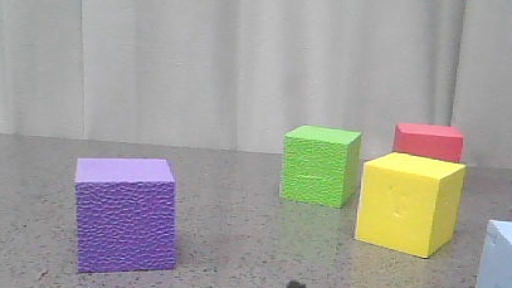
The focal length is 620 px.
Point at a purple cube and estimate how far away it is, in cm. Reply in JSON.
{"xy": [123, 195], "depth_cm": 38.2}
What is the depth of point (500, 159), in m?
0.764
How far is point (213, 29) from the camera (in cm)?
71.6
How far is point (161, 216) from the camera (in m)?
0.393
